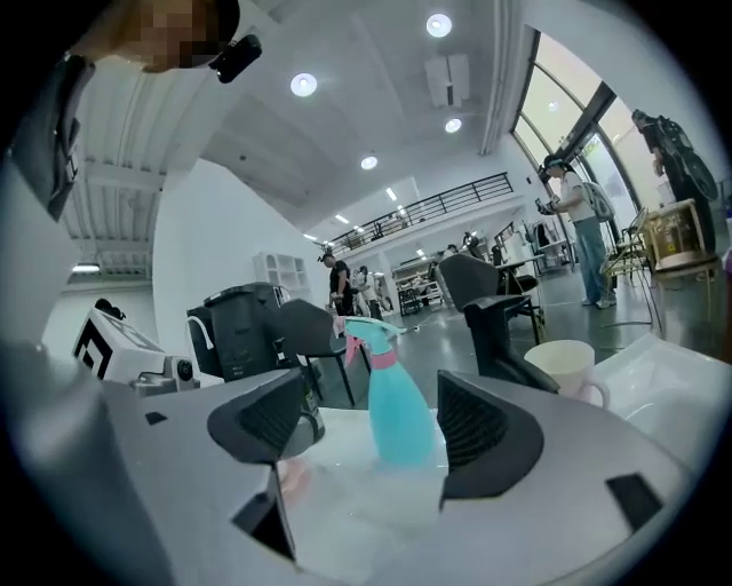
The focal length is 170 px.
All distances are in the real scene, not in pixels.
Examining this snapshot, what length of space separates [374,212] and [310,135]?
3997 millimetres

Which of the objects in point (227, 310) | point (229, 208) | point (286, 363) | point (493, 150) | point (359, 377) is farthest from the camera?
point (493, 150)

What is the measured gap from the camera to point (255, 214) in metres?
2.811

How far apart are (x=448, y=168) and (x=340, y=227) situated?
509.4 cm

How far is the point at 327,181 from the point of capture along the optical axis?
6138 millimetres

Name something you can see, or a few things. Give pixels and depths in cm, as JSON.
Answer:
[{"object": "spray bottle", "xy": [400, 411], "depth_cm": 16.4}]

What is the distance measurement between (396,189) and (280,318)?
7.128 m

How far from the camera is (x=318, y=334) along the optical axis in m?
1.056

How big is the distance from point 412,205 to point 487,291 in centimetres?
597.3

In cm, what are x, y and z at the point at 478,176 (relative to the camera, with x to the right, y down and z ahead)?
(394.9, -387.8, 477.9)

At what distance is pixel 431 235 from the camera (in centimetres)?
561.6

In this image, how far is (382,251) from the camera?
20.358 ft

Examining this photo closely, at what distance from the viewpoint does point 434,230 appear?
5.400 m

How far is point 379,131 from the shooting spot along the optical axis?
4.439 m

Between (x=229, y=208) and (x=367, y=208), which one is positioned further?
(x=367, y=208)

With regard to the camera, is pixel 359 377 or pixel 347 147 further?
pixel 347 147

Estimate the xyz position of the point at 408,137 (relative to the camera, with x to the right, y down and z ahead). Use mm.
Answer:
(1495, -5159, 4747)

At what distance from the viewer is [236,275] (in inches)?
84.91
